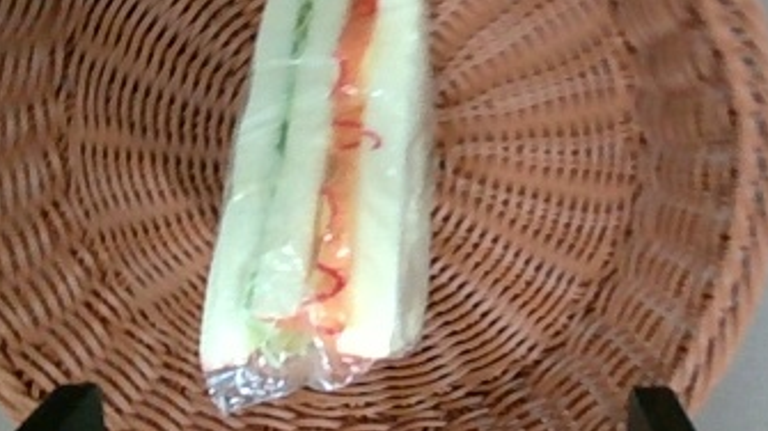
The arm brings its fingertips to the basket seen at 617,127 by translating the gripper 78 millimetres right, 22 millimetres up and 165 millimetres forward.
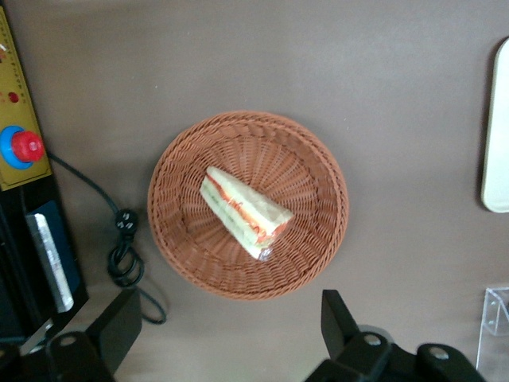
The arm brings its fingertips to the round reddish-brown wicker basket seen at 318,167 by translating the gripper 106 millimetres right, 43 millimetres up and 305 millimetres forward.
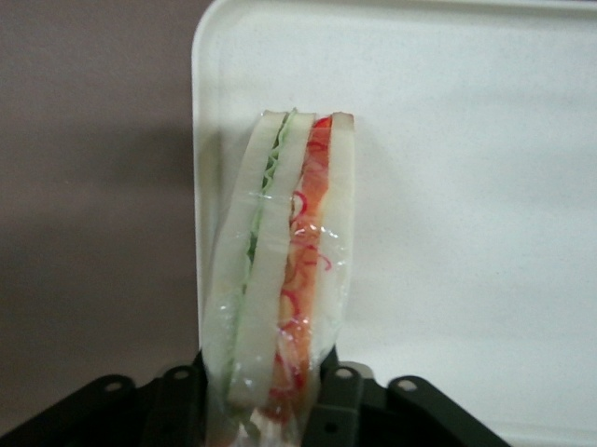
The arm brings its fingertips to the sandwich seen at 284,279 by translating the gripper 7 millimetres right, 42 millimetres up and 37 millimetres back.
